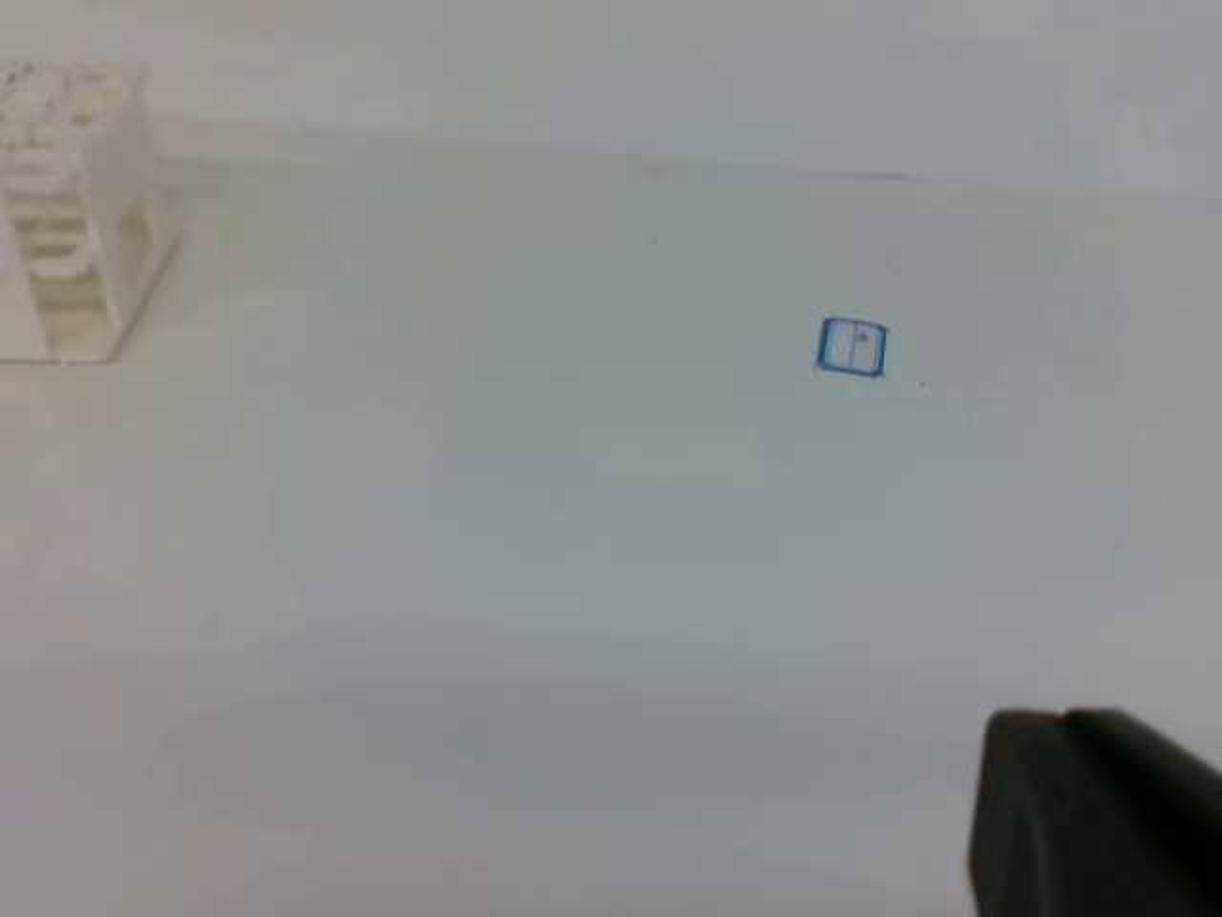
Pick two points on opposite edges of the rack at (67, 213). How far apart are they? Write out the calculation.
Physical span ≈ 9.4 cm
Edges: (89, 62), (89, 363)
Span in pixels = 363 - 62 = 301 px
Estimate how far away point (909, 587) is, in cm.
30.5
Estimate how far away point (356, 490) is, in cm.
31.1
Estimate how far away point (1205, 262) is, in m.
0.457
